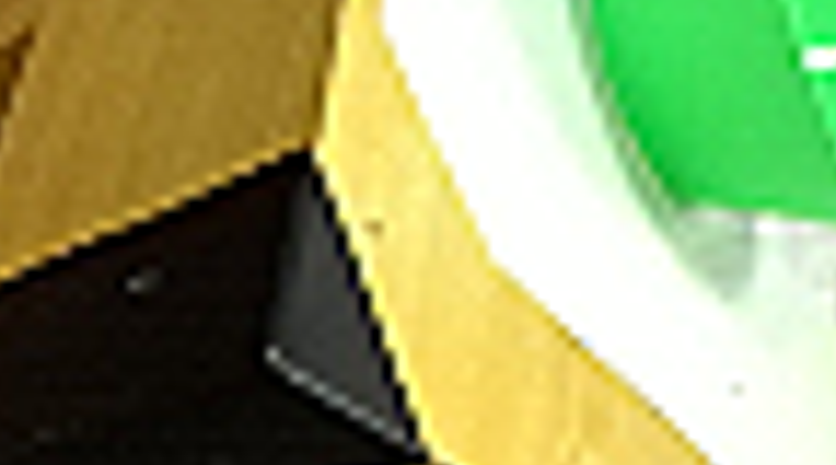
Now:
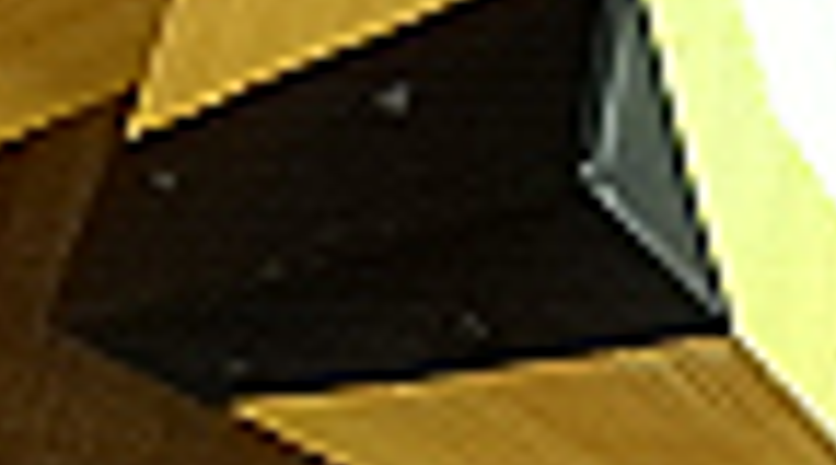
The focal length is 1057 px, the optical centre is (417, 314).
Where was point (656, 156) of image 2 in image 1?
[351, 335]
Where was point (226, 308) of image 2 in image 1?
[16, 463]
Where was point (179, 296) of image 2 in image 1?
out of view
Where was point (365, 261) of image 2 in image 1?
[119, 425]
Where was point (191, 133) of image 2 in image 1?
out of view
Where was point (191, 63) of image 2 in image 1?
out of view
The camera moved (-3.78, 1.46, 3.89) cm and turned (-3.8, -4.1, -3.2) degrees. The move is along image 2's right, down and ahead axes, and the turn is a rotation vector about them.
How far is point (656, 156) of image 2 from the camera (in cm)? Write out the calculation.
Same point in image 1: (351, 335)
Lens distortion: small
Corrected for the turn = (351, 335) rotated by (3.8, 4.1, 3.2) degrees = (428, 263)
Disparity in x = 428 - 656 = -228 px
Pixels from centre = 428 - 417 = 11 px
Depth = (focal length × move right - pixels from centre × move ahead) / disparity = (1057 × (-3.78) - 11 × 3.89) / (-228) = (-3995.46 - 42.79) / (-228) = -4038.25 / (-228) = 17.7 cm
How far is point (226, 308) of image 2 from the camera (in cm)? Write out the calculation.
Same point in image 1: (16, 463)
Lens distortion: small
Corrected for the turn = (16, 463) rotated by (3.8, 4.1, 3.2) degrees = (97, 370)
Disparity in x = 97 - 226 = -129 px
Pixels from centre = 97 - 417 = -320 px
Depth = (focal length × move right - pixels from centre × move ahead) / disparity = (1057 × (-3.78) - (-320) × 3.89) / (-129) = (-3995.46 - (-1244.8)) / (-129) = -2750.66 / (-129) = 21.3 cm
